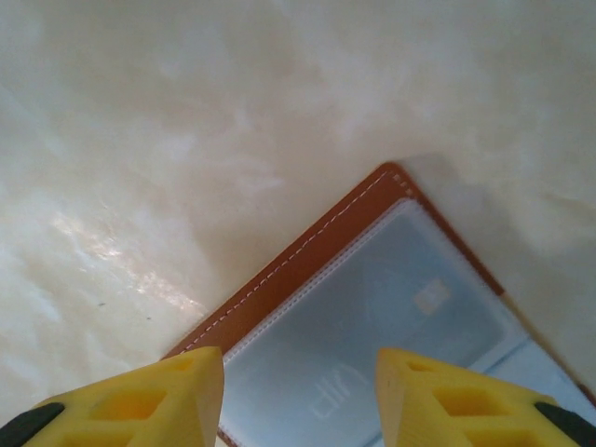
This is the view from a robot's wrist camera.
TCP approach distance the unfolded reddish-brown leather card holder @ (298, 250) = 3.6cm
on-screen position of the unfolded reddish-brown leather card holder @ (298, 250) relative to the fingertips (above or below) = above
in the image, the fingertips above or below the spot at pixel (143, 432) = above
